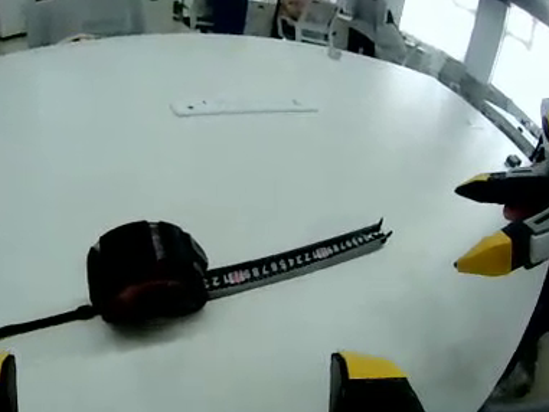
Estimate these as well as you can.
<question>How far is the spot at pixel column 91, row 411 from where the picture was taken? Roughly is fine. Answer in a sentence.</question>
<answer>The spot at pixel column 91, row 411 lies at roughly 0.15 meters from the camera.</answer>
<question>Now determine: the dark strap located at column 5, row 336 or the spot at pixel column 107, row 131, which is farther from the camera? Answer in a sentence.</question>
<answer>Out of the dark strap located at column 5, row 336 and the spot at pixel column 107, row 131, the one further from the camera is the spot at pixel column 107, row 131.</answer>
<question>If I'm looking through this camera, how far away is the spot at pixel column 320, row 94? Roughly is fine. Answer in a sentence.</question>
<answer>The spot at pixel column 320, row 94 sits 0.70 meters from the camera.</answer>
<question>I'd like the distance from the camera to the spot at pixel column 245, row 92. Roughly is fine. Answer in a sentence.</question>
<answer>From the lens, the spot at pixel column 245, row 92 is about 0.59 meters away.</answer>
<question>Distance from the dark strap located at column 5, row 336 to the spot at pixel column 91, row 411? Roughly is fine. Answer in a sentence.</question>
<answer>A string stretched from the spot at pixel column 91, row 411 to the dark strap located at column 5, row 336 would measure 0.10 meters.</answer>
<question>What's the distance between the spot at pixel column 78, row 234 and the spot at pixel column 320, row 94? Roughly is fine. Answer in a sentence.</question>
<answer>The spot at pixel column 78, row 234 and the spot at pixel column 320, row 94 sit about 0.62 meters from each other.</answer>
